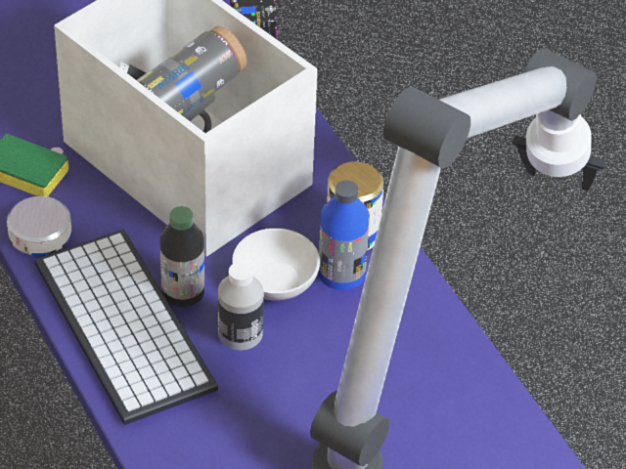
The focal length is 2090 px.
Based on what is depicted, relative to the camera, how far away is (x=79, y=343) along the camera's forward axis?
270.8 cm

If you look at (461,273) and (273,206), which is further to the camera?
(461,273)

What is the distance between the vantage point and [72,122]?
2.913 meters

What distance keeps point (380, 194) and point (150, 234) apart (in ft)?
1.065

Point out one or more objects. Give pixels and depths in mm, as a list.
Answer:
- bowl (280, 261): 2815 mm
- sponge (30, 166): 2891 mm

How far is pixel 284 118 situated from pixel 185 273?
0.811ft

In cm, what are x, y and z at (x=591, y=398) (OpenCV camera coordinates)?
(51.3, 30.2, 385.0)

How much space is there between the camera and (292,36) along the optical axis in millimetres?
4499

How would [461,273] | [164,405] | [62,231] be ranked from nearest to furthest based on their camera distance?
[164,405], [62,231], [461,273]

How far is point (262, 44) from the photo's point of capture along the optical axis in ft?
9.220

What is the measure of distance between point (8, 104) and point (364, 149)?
4.496 ft

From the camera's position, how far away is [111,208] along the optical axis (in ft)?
9.448

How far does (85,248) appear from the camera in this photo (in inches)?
110.44

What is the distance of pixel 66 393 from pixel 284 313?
3.788 feet

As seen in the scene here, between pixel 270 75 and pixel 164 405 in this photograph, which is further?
pixel 270 75

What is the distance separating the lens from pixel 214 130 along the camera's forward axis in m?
2.677

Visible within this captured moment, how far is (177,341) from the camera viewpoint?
270.2cm

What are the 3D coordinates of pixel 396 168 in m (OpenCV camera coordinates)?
(0.092, -0.073, 2.296)
